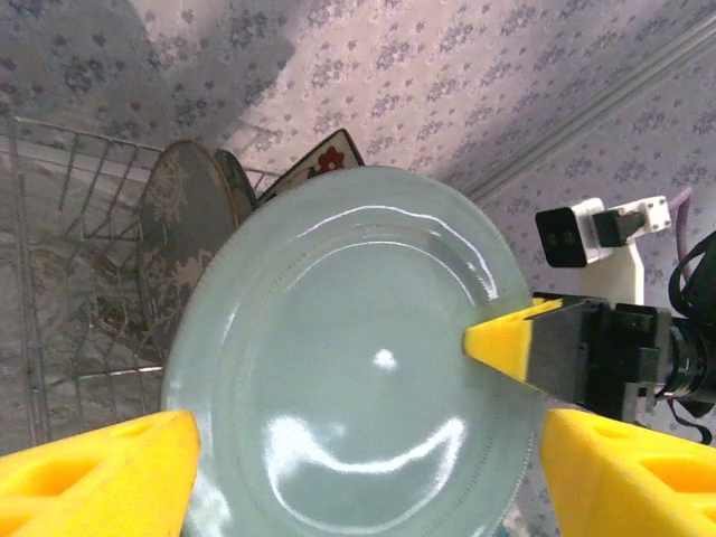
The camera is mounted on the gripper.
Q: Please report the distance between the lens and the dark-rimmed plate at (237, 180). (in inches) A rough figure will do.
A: 15 in
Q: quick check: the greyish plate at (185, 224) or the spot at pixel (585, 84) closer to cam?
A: The greyish plate at (185, 224)
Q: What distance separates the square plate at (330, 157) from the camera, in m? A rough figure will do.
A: 0.50 m
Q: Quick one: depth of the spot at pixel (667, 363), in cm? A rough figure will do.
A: 27 cm
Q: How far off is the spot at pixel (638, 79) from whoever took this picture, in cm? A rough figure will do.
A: 75 cm
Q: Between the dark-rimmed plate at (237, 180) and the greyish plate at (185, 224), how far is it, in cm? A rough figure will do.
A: 7 cm
